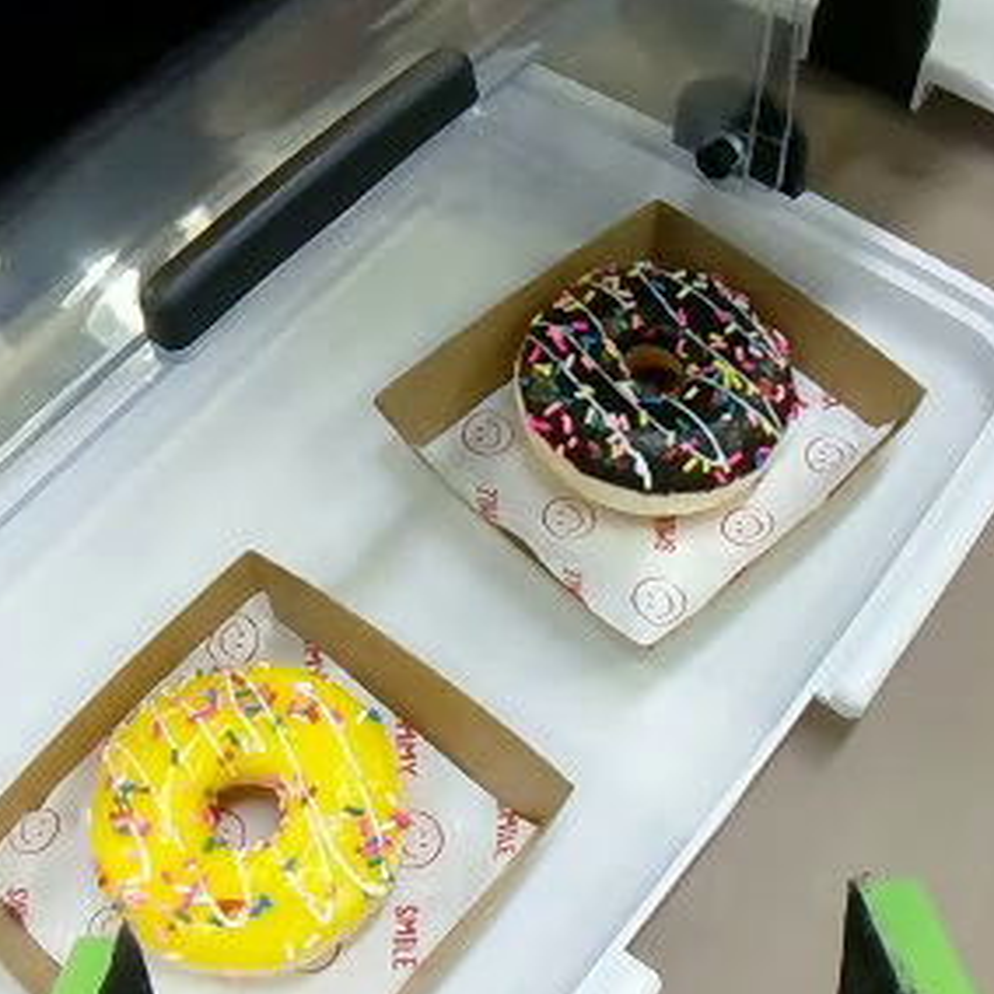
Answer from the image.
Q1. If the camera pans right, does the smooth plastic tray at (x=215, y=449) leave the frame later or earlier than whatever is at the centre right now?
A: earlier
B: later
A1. A: earlier

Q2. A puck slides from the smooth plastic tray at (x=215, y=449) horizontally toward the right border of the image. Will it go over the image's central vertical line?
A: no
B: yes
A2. B: yes

